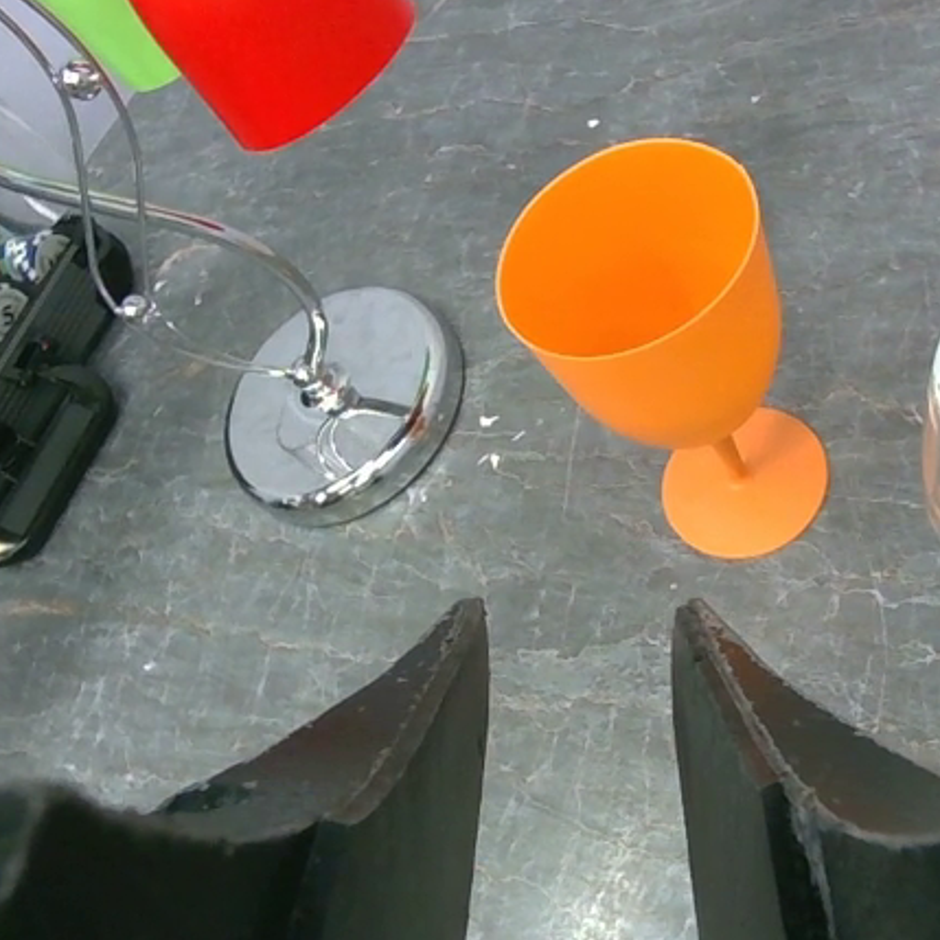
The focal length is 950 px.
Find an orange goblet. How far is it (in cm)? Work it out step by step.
Pixel: (636, 270)
Opposite edges: (561, 384), (781, 325)
Span in pixels = √((781 − 561)² + (384 − 325)²) = 228 px
Real span ≈ 7.4 cm
Depth = focal length × real span ÷ span in pixels = 950 × 7.4 ÷ 228 = 30.8 cm
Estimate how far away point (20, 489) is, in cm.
57.9
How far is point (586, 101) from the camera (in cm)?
57.1
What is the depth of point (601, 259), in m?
0.326
